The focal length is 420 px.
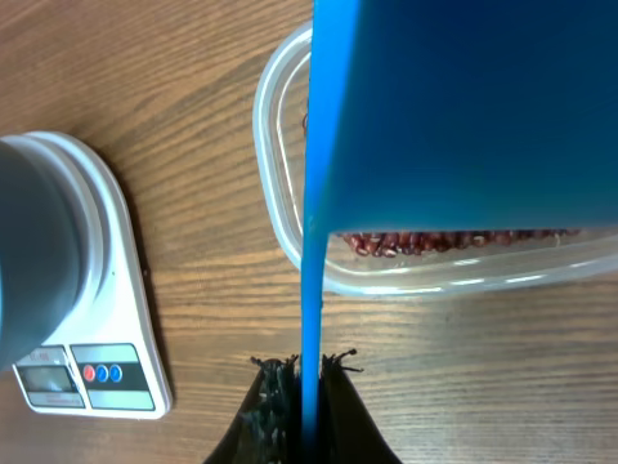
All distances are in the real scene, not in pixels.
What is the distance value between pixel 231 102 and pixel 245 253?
0.10 meters

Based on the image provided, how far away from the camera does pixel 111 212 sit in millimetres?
285

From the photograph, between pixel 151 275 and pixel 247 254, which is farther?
pixel 151 275

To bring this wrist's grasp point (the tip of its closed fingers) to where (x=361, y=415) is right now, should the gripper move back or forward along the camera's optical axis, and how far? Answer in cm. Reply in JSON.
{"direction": "back", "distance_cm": 2.8}

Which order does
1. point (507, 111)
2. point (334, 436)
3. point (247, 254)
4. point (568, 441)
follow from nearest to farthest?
1. point (334, 436)
2. point (507, 111)
3. point (568, 441)
4. point (247, 254)

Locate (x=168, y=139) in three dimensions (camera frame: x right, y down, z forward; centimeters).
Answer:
(-9.6, -6.3, 28.7)

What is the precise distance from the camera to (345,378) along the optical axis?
0.269 ft

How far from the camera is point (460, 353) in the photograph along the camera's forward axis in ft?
0.75

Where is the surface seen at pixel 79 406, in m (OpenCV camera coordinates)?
(-0.183, 0.139, 0.334)

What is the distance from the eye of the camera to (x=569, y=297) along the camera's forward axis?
0.20 meters

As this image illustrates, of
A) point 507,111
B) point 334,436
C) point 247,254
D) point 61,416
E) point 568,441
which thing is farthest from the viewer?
point 61,416

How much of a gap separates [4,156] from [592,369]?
0.34 m

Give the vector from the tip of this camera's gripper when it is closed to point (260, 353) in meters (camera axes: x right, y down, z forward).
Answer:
(-0.033, 0.047, 0.184)

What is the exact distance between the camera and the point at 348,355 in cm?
25.6

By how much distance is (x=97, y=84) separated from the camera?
0.30 meters

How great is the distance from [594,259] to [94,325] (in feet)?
1.01

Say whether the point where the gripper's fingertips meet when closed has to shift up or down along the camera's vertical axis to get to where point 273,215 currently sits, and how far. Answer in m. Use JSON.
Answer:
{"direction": "up", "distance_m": 0.041}

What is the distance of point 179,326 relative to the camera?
303 millimetres

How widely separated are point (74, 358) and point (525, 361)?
0.31 metres

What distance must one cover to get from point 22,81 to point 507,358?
40.2 centimetres

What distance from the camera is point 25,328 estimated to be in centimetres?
23.6

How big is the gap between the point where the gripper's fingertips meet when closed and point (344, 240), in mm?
113

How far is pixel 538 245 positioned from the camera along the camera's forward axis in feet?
0.51

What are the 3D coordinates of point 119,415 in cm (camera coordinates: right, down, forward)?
(-14.5, 14.0, 31.9)

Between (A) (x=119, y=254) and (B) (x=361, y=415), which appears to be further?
(A) (x=119, y=254)

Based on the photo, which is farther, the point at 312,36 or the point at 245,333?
the point at 245,333

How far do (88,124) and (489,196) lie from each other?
288 millimetres
